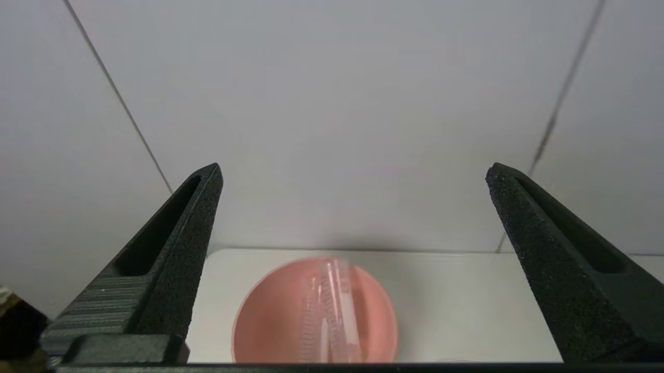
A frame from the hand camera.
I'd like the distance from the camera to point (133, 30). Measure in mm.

277 millimeters

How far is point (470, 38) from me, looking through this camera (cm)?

25.7 centimeters

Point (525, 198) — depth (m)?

0.097 meters

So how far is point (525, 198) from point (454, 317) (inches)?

12.7 inches

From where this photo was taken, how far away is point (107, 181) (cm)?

39.7 centimeters

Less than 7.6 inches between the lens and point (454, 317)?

no

